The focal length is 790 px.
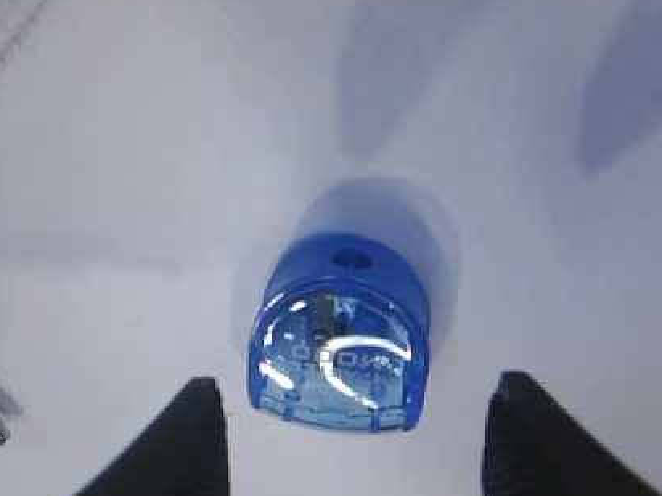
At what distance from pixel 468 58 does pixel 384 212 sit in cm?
3.5

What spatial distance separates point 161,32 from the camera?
145 mm

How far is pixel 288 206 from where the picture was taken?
16.0cm

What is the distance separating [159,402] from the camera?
18.9 centimetres

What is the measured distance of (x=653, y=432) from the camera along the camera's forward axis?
6.98 inches

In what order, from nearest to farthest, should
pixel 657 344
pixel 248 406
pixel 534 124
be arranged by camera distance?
pixel 534 124 < pixel 657 344 < pixel 248 406

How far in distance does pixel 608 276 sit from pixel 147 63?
0.100 meters

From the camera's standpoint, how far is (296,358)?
0.507 ft

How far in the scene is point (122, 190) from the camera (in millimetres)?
162

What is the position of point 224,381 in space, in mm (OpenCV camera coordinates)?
(-25, 31, 184)

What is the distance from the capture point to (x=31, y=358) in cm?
18.6

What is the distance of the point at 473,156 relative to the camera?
150 mm

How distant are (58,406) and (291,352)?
7.1 cm

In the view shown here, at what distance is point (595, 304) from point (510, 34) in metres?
0.060

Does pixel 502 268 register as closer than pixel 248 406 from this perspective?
Yes

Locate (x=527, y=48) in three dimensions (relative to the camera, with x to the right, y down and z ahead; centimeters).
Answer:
(3.5, -3.6, 13.9)

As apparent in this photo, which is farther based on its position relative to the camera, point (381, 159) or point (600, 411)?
point (600, 411)

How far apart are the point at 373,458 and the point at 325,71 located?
0.312 ft

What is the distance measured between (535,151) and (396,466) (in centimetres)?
8.6

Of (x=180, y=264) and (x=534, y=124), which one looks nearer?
(x=534, y=124)

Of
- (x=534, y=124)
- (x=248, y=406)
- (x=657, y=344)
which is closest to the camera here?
(x=534, y=124)

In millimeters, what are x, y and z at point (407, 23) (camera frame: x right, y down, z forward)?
(14, -40, 140)

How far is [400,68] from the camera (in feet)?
0.471
